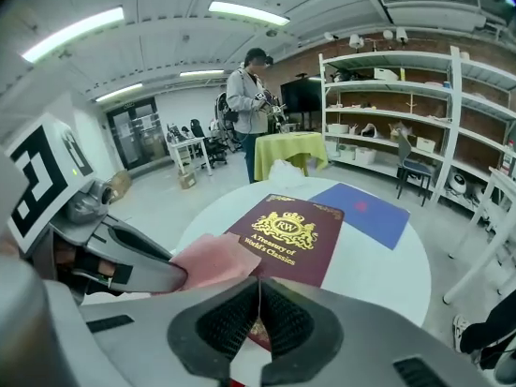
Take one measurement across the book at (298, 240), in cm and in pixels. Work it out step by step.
Physical size: about 15.6 cm
Endpoints: (231, 226), (335, 249)
Size in pixels = sqrt((335 - 231)^2 + (249 - 226)^2) = 107 px
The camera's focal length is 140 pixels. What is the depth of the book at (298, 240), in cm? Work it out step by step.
Distance from the camera = focal length * physical size / size in pixels = 140 * 15.6 / 107 = 20.4 cm
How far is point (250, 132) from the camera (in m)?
1.332
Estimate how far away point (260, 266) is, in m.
0.159
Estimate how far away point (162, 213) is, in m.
1.788
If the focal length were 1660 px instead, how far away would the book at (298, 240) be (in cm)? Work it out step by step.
Distance from the camera = focal length * physical size / size in pixels = 1660 * 15.6 / 107 = 242.0 cm
